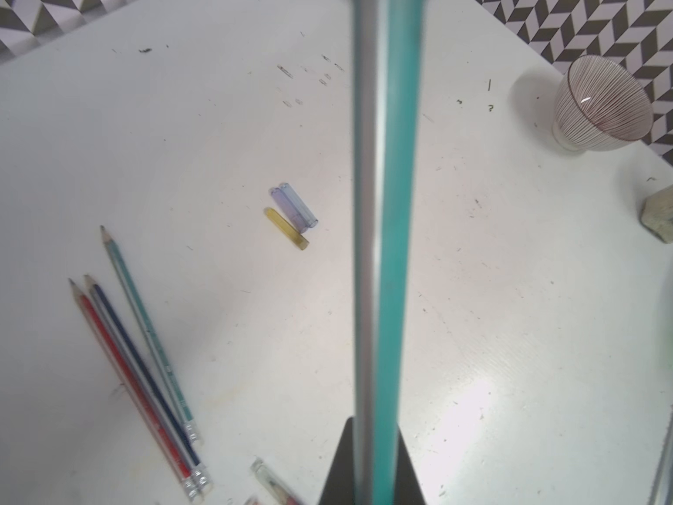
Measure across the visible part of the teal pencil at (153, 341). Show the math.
Real size ≈ 17.9 cm
Endpoints: (105, 228), (195, 440)
Size in pixels = sqrt((195 - 105)^2 + (440 - 228)^2) = 230 px
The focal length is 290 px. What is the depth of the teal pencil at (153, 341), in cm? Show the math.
Distance from the camera = focal length * real size / size in pixels = 290 * 17.9 / 230 = 22.6 cm
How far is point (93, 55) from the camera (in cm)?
29.3
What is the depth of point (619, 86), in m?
0.358
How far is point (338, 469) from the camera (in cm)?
6.8
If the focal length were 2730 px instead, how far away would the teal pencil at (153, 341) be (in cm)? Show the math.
Distance from the camera = focal length * real size / size in pixels = 2730 * 17.9 / 230 = 212.5 cm
